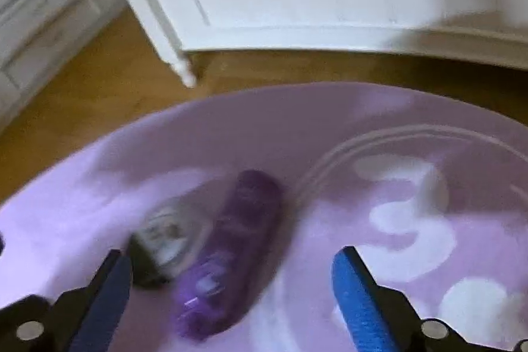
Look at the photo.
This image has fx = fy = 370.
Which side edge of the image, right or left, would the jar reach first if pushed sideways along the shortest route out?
left
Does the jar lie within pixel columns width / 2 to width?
no
